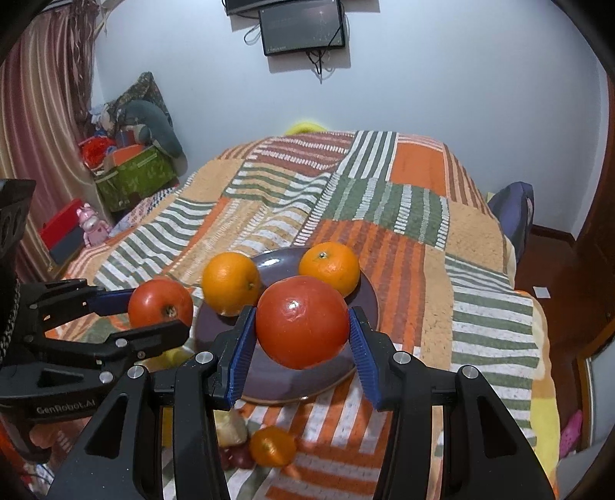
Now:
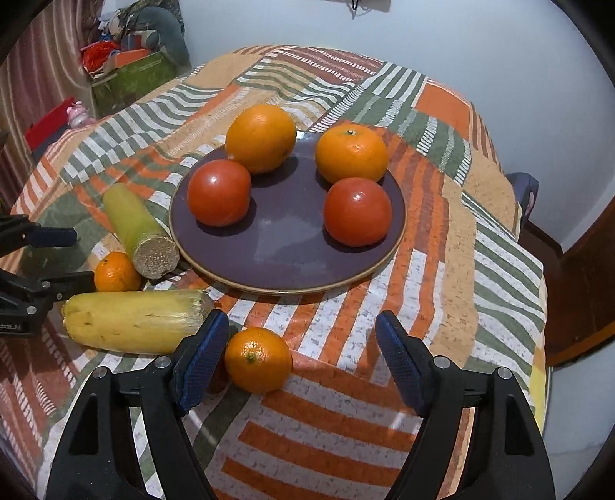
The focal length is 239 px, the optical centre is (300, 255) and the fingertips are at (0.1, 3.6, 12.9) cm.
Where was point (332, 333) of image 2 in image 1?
[325, 422]
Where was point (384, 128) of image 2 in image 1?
[360, 220]
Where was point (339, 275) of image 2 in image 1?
[324, 381]
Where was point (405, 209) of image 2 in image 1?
[378, 308]
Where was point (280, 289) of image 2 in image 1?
[283, 399]
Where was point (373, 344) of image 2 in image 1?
[359, 426]
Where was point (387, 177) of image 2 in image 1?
[363, 280]
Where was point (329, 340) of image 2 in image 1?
[323, 428]
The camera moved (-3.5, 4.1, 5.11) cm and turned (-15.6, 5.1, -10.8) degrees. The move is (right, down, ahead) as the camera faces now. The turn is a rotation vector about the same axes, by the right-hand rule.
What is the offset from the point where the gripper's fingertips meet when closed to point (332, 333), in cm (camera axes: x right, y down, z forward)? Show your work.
Same point in image 1: (325, 422)
Lens distortion: noticeable, but triangulation still works here
Without the rotation = (325, 422) rotated by (15.6, -5.1, 10.8) degrees = (280, 339)
Shift in x = 280 - 332 = -52 px
Pixels from centre = 280 - 300 = -20 px
Depth = (focal length * move right - pixels from centre * move ahead) / shift = (239 * (-3.5) - (-20) * 5.11) / (-52) = (-836.5 - (-102.2)) / (-52) = -734.3 / (-52) = 14.1 cm
Right of the camera: about 2.0 cm
Down from the camera: about 4.8 cm
From the fingertips = (right, down, depth) - fingertips = (2.0, 4.8, 14.1) - (0.1, 3.6, 12.9) = (1.9, 1.2, 1.2) cm
Between the fingers? maybe
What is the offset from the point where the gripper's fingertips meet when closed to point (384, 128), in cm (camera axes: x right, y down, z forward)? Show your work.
Same point in image 1: (360, 220)
Lens distortion: too large to triangulate
Depth: about 26.5 cm
Right of the camera: about 10.9 cm
Down from the camera: about -16.5 cm
From the fingertips = (right, down, depth) - fingertips = (10.9, -16.5, 26.5) - (0.1, 3.6, 12.9) = (10.8, -20.1, 13.6) cm
Between the fingers? no
